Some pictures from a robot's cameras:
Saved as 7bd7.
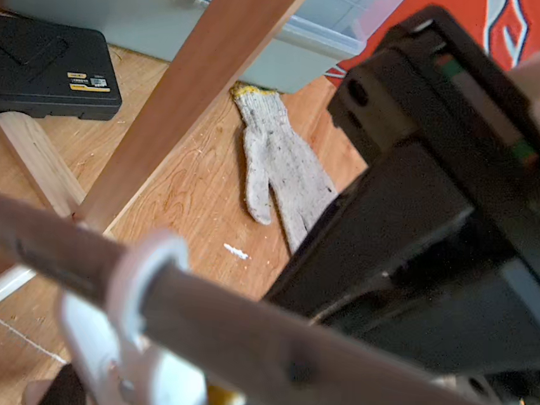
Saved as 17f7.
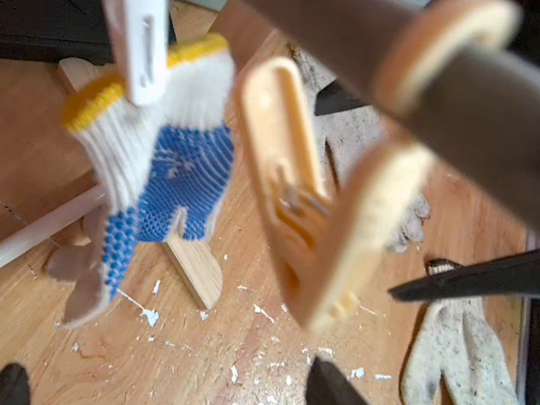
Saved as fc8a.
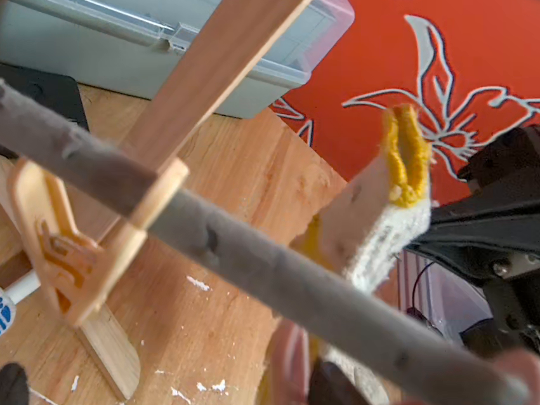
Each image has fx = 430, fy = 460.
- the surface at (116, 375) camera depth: 338 mm
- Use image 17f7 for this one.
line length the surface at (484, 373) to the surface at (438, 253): 111 mm
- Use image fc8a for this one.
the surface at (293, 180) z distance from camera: 679 mm
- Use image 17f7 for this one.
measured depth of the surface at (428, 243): 536 mm
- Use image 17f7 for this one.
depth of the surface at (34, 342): 262 mm
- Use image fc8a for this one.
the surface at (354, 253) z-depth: 214 mm
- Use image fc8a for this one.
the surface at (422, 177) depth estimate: 197 mm
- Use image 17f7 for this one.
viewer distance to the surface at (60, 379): 266 mm
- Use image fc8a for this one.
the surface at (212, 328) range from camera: 440 mm
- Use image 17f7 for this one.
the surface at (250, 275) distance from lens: 382 mm
